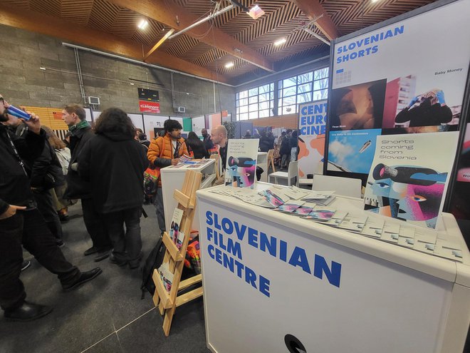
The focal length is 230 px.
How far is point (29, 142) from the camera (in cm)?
186.9
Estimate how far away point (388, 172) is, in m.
0.911
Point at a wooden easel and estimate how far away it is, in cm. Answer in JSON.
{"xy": [179, 256], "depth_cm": 150.4}
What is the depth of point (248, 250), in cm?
113.9
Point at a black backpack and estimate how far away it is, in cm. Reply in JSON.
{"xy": [152, 266], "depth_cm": 194.4}
